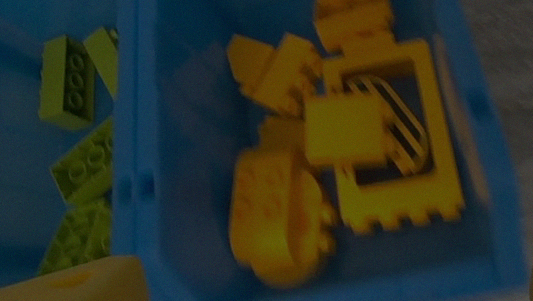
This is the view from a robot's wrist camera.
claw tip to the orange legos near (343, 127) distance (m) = 0.146
